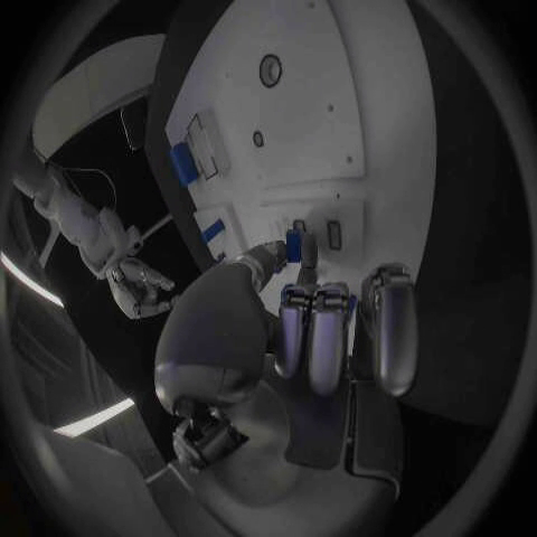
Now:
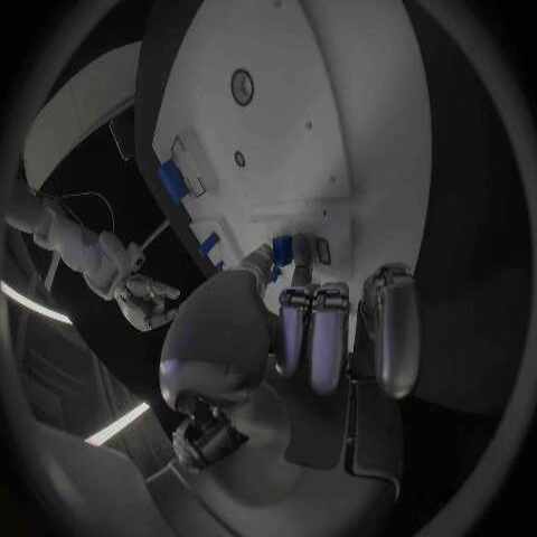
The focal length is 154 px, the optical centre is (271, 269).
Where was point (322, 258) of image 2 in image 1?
[332, 244]
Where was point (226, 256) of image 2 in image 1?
[229, 246]
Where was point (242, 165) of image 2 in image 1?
[260, 145]
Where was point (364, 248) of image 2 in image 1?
[374, 235]
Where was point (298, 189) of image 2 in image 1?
[314, 170]
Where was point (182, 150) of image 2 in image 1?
[199, 128]
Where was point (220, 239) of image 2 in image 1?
[225, 227]
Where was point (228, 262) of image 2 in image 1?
[231, 252]
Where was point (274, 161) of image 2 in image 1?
[294, 141]
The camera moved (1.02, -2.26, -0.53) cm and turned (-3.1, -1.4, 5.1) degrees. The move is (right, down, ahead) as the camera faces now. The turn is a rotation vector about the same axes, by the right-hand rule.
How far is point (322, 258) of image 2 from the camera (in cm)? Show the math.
Same point in image 1: (332, 244)
Lens distortion: small
Corrected for the turn = (332, 244) rotated by (3.1, 1.4, -5.1) degrees = (334, 229)
Shift in y = 229 - 258 = -29 px
Pixels from centre = 229 - 269 = -40 px
Depth = (focal length * move down - pixels from centre * move ahead) / shift = (154 * (-2.26) - (-40) * (-0.53)) / (-29) = (-348.04 - 21.2) / (-29) = -369.24 / (-29) = 12.7 cm
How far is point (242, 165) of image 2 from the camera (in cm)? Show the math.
Same point in image 1: (260, 145)
Lens distortion: too large to triangulate
Depth: about 12.5 cm
